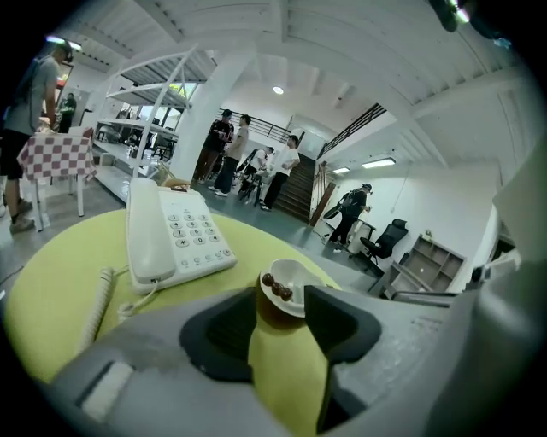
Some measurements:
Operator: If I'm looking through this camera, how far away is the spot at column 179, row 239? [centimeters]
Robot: roughly 15.7 cm
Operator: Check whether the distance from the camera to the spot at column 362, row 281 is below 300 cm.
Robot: yes
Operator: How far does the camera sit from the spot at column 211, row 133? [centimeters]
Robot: roughly 200.6 cm
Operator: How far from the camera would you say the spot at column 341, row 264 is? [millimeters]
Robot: roughly 1692 mm
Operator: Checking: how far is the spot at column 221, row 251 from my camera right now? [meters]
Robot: roughly 0.197 m
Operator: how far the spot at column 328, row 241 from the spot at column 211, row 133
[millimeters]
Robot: roughly 3135 mm
